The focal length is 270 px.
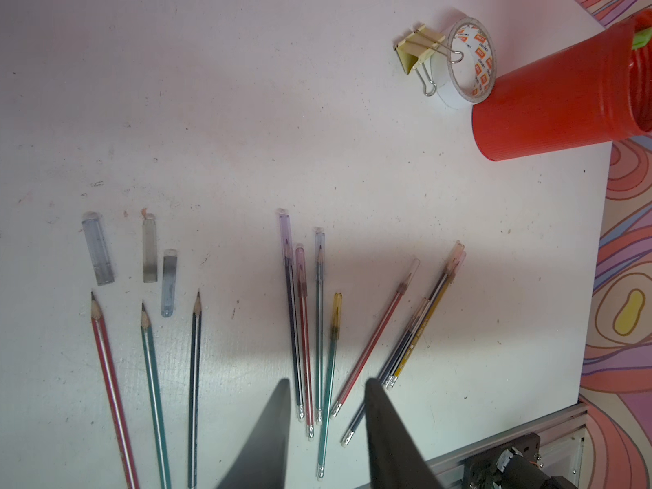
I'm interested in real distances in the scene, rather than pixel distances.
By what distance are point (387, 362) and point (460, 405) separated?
0.17 metres

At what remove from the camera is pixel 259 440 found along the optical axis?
6.8 centimetres

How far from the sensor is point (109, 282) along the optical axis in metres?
0.21

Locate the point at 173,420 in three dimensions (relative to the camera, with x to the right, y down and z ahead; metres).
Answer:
(-0.136, 0.147, 0.247)

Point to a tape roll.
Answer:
[467, 64]

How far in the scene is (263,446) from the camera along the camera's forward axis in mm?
66

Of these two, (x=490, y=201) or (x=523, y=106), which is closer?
(x=523, y=106)

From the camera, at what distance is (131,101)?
21.2cm

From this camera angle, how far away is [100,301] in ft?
0.71

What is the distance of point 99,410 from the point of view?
8.76 inches

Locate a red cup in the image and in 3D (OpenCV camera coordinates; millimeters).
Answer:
(570, 93), at (251, -146, 277)

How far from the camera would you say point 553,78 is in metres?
0.29

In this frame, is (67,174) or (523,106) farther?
(523,106)

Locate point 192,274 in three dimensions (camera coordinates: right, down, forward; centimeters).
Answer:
(-11.7, 2.5, 24.2)

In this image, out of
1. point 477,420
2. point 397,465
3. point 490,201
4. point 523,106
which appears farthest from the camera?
point 477,420

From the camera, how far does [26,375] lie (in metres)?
0.20

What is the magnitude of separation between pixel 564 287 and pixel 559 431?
285mm

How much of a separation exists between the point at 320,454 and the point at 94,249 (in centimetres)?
29.7

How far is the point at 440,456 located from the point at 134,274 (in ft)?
1.51

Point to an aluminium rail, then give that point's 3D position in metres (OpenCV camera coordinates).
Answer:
(507,431), at (0.317, 0.306, 0.479)

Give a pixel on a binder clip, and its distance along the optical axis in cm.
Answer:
(414, 50), 30.0 cm
